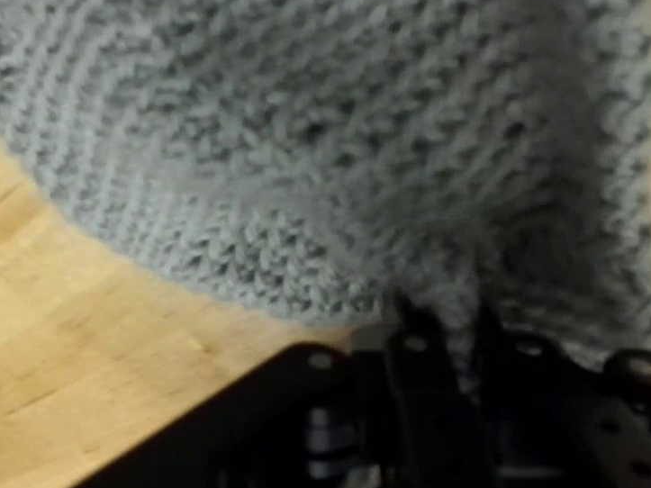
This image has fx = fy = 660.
the surface at <87, 114> z-depth (meters) ... 0.15
the surface at <25, 172> camera range (meters) ... 0.17
depth to the surface at <621, 355> (meters) ... 0.12
the surface at <459, 282> depth from viewpoint (meters) ... 0.14
depth of the surface at <150, 210> (meters) ... 0.16
straight-line distance the surface at <321, 328> to the surface at <150, 210> (meters) ... 0.05
the surface at <87, 114>–the surface at <459, 282> distance (meters) ... 0.09
the surface at <25, 172> → the surface at <157, 344> length (meters) ... 0.07
